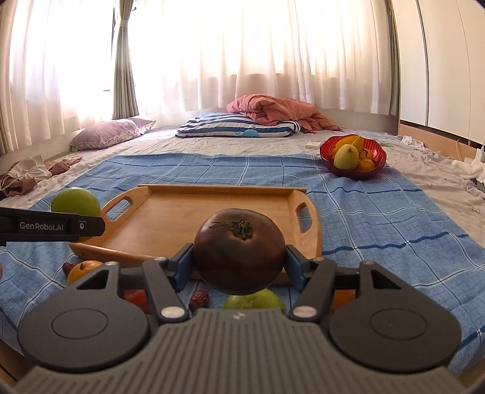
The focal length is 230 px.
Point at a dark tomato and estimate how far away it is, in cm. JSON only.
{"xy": [239, 252], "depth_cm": 11.4}
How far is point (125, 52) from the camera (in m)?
1.411
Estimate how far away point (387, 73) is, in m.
1.380
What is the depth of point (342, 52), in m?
1.387
